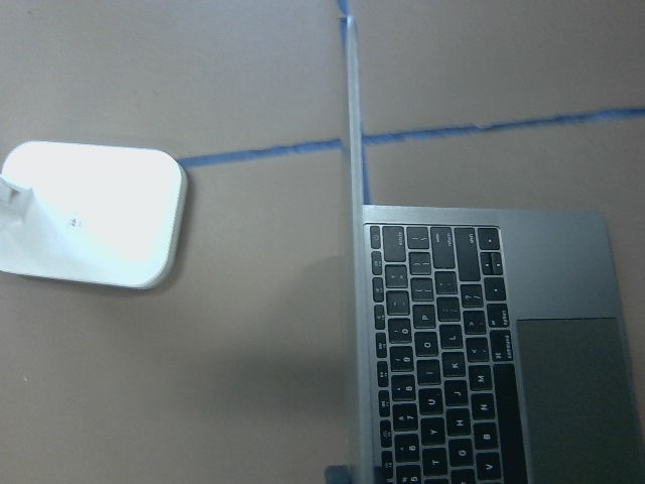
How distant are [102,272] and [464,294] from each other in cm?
28.8

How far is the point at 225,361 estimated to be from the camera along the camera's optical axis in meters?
0.37

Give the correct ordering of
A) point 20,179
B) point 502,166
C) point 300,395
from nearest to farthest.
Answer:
point 300,395 → point 502,166 → point 20,179

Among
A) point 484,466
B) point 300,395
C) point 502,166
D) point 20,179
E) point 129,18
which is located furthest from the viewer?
point 129,18

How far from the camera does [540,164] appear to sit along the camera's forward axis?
14.93 inches

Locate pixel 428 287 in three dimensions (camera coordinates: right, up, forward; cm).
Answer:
(7.3, -3.0, 32.4)

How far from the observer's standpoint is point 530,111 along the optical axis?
0.39 metres

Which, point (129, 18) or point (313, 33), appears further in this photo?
point (129, 18)

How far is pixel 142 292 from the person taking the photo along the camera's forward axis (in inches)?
15.62

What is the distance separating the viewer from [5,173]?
42.8cm

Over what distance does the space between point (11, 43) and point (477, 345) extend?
1.777 feet

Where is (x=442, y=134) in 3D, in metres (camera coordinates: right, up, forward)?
(0.102, 0.094, 0.398)

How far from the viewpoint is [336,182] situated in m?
0.40

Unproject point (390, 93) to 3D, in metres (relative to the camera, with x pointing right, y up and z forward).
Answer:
(0.060, 0.134, 0.415)

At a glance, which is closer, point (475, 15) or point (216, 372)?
point (216, 372)

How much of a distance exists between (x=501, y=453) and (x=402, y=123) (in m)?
0.27

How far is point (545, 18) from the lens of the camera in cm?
41.4

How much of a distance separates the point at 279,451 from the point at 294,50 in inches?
13.69

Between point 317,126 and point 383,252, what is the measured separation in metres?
0.15

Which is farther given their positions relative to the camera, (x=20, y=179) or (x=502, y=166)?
(x=20, y=179)

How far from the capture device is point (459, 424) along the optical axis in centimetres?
30.4

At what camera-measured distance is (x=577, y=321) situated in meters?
0.33

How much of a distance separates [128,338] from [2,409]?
4.78 inches
